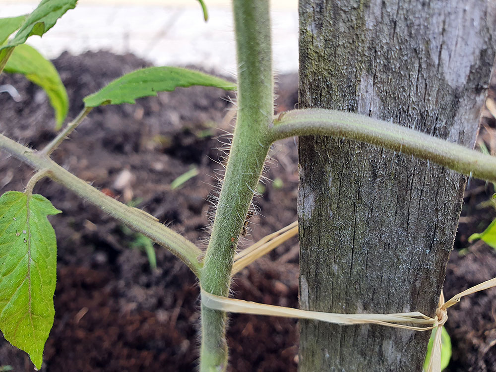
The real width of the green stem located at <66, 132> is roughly 0.2 centimetres.
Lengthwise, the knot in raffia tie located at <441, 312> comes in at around 1.1 centimetres.
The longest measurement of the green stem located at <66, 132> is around 2.0 centimetres.
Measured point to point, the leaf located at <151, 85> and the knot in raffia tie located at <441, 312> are 12.0 centimetres apart.
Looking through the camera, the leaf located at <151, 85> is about 18.0 centimetres away.
